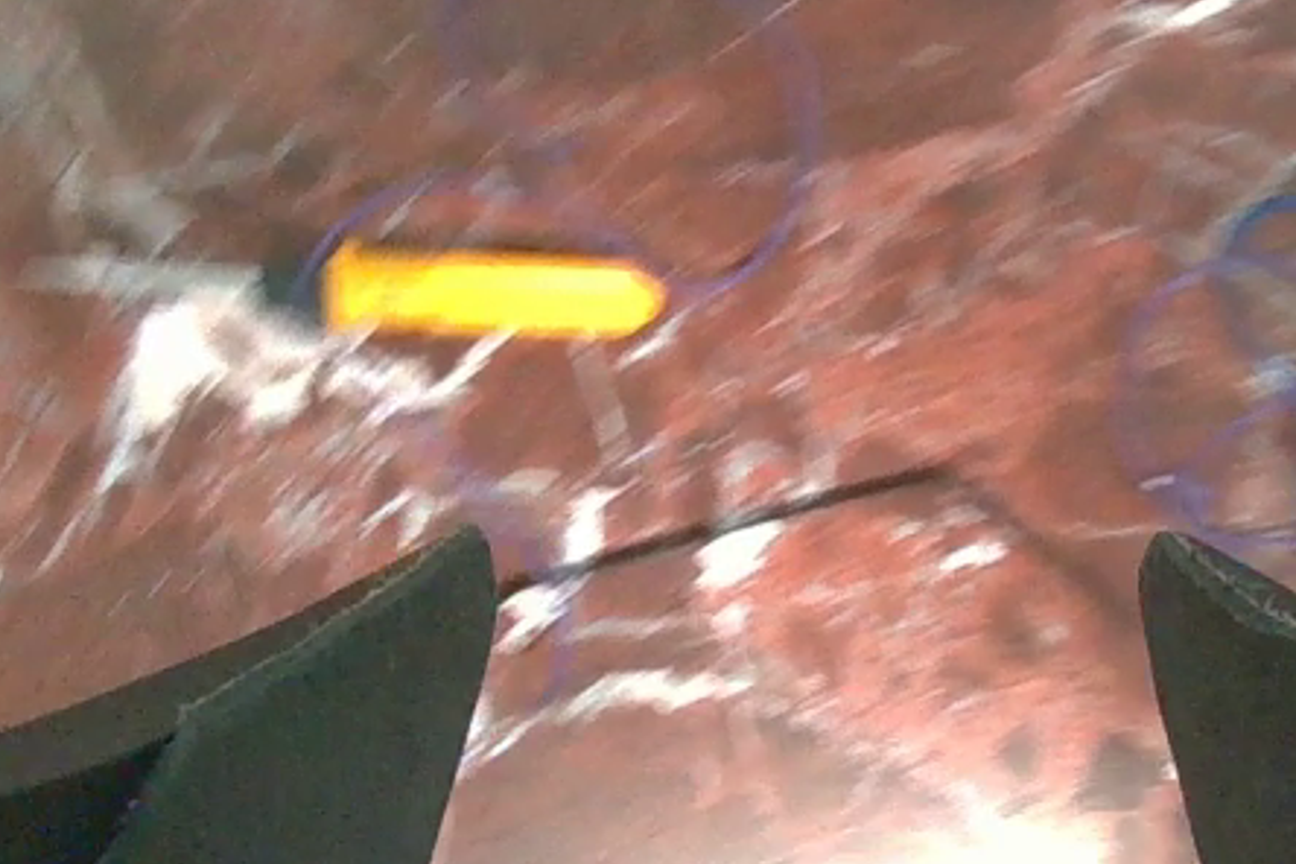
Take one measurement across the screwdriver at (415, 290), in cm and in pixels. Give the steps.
Real size ≈ 13.9 cm
Opposite edges: (28, 271), (663, 303)
Size in the image = sqrt((663 - 28)^2 + (303 - 271)^2) = 636 px
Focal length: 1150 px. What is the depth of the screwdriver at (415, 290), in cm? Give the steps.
Distance = focal length * real size / size in the image = 1150 * 13.9 / 636 = 25.1 cm
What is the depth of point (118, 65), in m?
0.254
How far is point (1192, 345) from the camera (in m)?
0.337
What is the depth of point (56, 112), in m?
0.250
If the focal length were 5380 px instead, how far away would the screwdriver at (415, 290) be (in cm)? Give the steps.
Distance = focal length * real size / size in the image = 5380 * 13.9 / 636 = 117.6 cm
